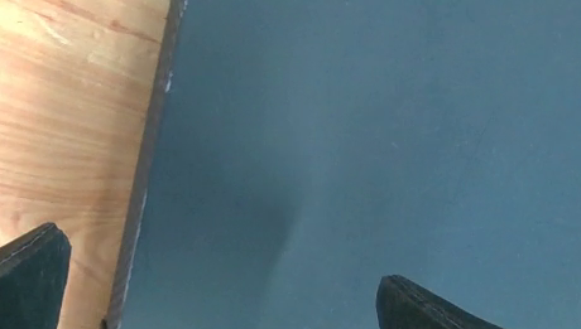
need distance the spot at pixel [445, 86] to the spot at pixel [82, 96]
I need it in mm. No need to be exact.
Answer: 133 mm.
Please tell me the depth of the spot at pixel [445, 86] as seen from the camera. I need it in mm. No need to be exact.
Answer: 206 mm.
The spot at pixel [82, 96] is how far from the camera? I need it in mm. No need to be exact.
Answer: 200 mm.
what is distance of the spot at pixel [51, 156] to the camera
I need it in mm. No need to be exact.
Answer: 198 mm.
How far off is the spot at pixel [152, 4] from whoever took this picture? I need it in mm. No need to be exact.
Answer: 206 mm.
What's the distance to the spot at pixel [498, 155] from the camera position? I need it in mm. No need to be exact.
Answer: 217 mm.
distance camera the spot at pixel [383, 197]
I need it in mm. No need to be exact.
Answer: 202 mm.
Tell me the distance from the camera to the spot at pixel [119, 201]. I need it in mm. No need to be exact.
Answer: 209 mm.
